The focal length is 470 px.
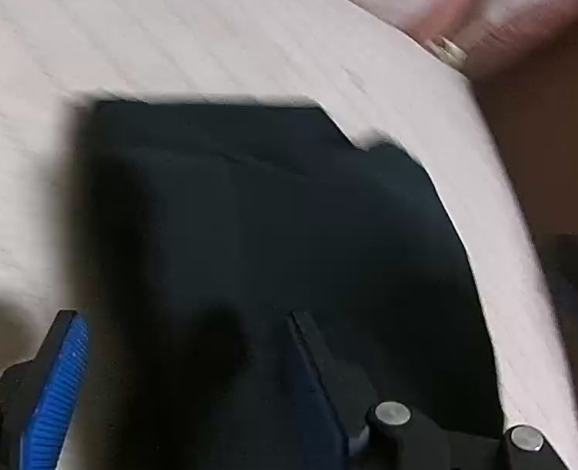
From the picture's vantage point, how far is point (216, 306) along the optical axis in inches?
5.61

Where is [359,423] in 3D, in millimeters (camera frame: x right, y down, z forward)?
(14, 33, 80)

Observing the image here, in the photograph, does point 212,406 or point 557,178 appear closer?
point 212,406

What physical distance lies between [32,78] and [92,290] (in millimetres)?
90

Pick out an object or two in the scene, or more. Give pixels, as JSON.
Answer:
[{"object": "pants", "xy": [279, 328]}]

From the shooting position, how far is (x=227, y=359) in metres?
0.138

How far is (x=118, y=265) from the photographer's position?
5.92 inches

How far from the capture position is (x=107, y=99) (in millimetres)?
175

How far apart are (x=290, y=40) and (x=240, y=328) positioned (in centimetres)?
25.0

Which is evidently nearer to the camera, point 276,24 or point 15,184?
point 15,184

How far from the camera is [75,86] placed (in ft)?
0.577

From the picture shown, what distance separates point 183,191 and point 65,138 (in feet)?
0.188

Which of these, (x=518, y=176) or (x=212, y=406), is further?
(x=518, y=176)

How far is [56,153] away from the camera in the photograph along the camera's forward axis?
0.520ft

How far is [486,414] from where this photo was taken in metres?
0.188

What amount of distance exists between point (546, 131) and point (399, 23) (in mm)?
302

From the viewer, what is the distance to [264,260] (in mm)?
158

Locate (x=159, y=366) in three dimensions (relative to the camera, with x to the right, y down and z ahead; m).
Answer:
(-0.037, 0.039, 0.132)
